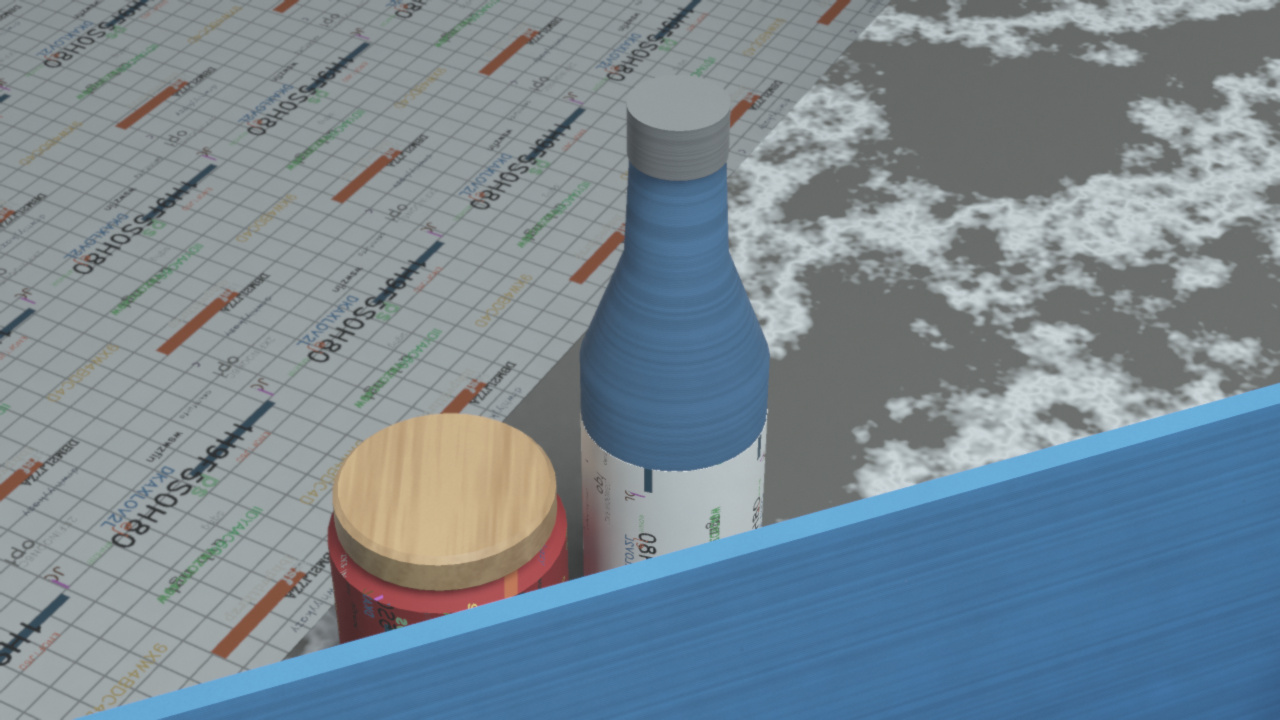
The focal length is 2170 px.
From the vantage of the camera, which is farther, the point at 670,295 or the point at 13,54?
the point at 13,54

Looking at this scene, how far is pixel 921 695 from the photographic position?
554 millimetres

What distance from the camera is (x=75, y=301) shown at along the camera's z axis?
2.279 m

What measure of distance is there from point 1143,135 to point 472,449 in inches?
17.91

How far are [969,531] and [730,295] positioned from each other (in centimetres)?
15.6

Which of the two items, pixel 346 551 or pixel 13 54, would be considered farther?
pixel 13 54

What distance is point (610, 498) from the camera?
692mm

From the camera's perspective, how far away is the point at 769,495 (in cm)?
83.5

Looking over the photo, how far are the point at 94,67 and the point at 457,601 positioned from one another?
2.096 meters

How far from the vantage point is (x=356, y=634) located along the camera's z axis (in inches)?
27.83

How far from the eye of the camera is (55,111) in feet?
8.416

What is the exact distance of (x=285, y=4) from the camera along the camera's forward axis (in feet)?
9.059

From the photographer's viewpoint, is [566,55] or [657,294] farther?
[566,55]

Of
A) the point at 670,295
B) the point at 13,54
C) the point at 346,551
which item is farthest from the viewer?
the point at 13,54

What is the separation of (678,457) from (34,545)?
1.447m

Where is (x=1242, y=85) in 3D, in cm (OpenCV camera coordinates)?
(29.6, -13.5, 106.6)

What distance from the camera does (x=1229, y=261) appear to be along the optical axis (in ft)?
3.128

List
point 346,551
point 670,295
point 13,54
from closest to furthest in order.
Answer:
point 670,295
point 346,551
point 13,54

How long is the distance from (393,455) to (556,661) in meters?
0.228

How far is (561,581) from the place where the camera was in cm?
71.3

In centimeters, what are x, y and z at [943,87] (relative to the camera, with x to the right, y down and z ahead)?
(14.9, -13.4, 106.4)

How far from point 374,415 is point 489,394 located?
4.58 inches

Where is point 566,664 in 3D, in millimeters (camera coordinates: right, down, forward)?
(-17, 70, 496)
